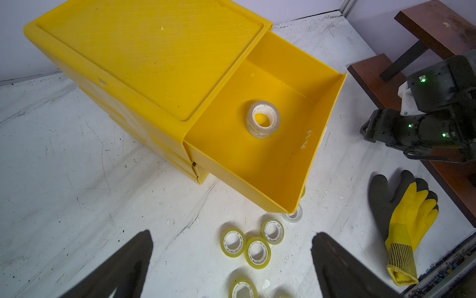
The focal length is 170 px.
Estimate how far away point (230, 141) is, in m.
0.226
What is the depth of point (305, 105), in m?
0.267
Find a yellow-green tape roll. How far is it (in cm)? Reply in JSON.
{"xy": [256, 248], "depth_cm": 31.9}
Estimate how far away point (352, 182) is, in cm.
39.1
